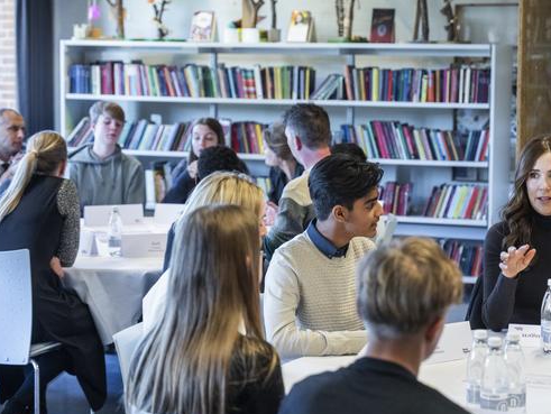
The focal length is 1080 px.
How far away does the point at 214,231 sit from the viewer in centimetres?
238

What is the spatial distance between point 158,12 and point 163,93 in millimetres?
628

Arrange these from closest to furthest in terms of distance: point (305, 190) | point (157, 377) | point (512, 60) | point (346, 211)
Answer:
point (157, 377)
point (346, 211)
point (305, 190)
point (512, 60)

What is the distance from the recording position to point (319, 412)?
1.88 metres

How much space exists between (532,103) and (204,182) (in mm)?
3402

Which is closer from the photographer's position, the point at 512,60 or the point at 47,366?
the point at 47,366

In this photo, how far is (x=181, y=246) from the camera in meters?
2.41

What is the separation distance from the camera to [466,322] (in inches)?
131

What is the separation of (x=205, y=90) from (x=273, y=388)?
6.00m

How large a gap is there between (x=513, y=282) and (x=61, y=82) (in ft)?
18.8

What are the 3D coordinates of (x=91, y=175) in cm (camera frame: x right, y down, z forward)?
(-109, -19, 645)

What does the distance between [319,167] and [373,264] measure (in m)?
1.54

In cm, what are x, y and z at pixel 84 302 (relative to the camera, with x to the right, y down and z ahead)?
(-87, 44, 498)

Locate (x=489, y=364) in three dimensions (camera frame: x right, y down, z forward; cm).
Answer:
(54, 39, 271)

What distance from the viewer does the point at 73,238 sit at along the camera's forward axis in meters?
4.90

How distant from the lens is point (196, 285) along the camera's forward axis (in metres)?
2.38

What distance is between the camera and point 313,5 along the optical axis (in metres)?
8.25

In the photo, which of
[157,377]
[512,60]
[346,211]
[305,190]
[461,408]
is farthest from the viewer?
[512,60]

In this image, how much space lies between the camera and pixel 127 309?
502 cm

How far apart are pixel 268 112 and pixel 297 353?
529 centimetres

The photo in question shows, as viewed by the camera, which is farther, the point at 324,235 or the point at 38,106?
the point at 38,106

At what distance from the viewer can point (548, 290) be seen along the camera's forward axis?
3578 mm

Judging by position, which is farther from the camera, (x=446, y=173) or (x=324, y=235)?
(x=446, y=173)
